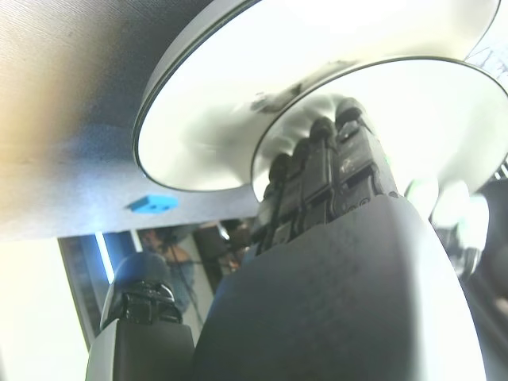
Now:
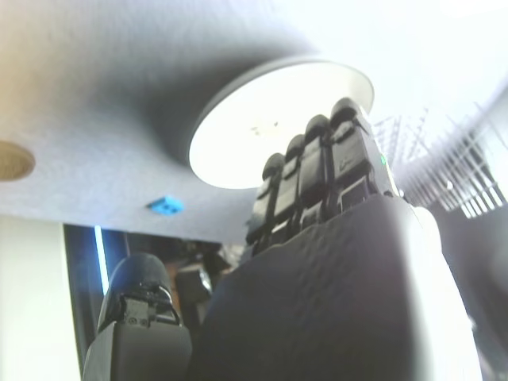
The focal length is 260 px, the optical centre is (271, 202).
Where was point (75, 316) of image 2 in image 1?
[79, 312]
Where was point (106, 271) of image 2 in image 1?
[110, 257]
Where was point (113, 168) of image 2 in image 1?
[49, 180]
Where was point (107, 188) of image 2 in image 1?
[56, 201]
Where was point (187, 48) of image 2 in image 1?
out of view
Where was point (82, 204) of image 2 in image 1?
[32, 221]
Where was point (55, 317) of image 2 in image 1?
[57, 317]
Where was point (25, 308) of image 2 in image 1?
[23, 310]
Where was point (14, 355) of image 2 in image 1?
[20, 361]
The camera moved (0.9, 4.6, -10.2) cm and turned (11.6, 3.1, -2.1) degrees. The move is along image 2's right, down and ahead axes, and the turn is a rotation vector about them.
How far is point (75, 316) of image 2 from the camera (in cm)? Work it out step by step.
Same point in image 1: (79, 312)
Lens distortion: small
With the camera's turn undone = (79, 312) rotated by (-11.6, -3.1, 2.1) degrees = (26, 379)
Shift in y = 379 − 316 = 63 px
Pixels from centre = 379 − 202 = 177 px
Depth = (focal length × move down − pixels from centre × move ahead) ÷ shift = (260 × 4.6 − 177 × (-10.2)) ÷ 63 = (1196 − (-1805.4)) ÷ 63 = 3001.4 ÷ 63 = 47.6 cm
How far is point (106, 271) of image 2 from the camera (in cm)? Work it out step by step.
Same point in image 1: (110, 257)
Lens distortion: small
With the camera's turn undone = (110, 257) rotated by (-11.6, -3.1, 2.1) degrees = (75, 312)
Shift in y = 312 − 271 = 41 px
Pixels from centre = 312 − 202 = 110 px
Depth = (focal length × move down − pixels from centre × move ahead) ÷ shift = (260 × 4.6 − 110 × (-10.2)) ÷ 41 = (1196 − (-1122)) ÷ 41 = 2318 ÷ 41 = 56.5 cm
